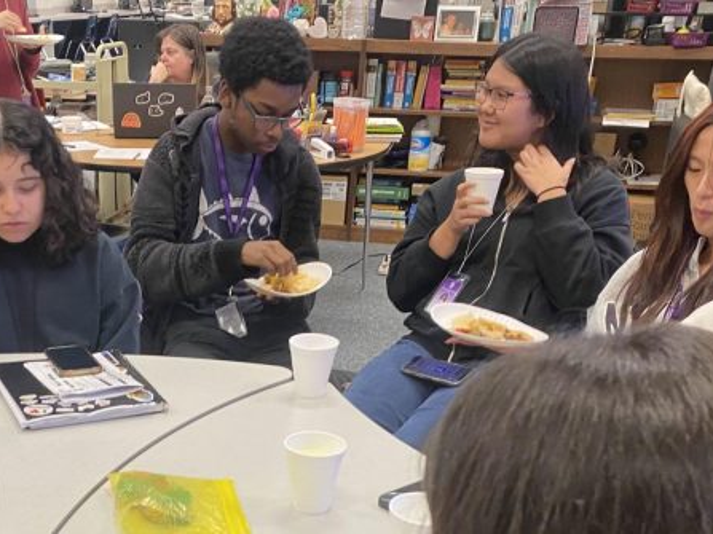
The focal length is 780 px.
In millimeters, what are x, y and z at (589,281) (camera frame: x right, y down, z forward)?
(557, 34, 1855)

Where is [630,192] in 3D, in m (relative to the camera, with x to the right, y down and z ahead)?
(1.65, -0.45, 4.66)

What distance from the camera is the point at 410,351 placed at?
6.36 ft

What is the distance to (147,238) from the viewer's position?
2027 mm

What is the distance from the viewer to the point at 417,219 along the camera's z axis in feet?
7.00

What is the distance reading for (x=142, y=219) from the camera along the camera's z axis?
79.5 inches

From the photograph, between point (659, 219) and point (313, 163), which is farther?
point (313, 163)

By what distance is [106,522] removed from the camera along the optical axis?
3.32 feet

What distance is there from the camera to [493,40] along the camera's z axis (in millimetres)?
4482

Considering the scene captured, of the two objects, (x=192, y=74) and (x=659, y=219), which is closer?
(x=659, y=219)

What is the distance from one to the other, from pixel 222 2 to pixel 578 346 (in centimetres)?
471

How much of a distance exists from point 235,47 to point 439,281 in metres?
0.80

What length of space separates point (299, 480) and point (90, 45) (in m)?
8.87

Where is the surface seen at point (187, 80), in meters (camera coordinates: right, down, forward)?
(-0.91, -1.00, 4.20)

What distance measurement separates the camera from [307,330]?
2.15 metres

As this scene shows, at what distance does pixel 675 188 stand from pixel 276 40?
1.02 m

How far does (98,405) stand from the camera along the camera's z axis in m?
1.27

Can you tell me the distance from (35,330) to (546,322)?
3.90 feet

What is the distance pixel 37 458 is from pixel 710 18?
14.7ft

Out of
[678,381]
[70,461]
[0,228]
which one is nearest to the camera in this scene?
[678,381]

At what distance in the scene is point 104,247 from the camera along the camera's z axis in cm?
174

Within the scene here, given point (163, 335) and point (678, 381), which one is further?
point (163, 335)

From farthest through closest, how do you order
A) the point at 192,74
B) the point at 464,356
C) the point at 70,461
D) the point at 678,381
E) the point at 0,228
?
the point at 192,74
the point at 464,356
the point at 0,228
the point at 70,461
the point at 678,381
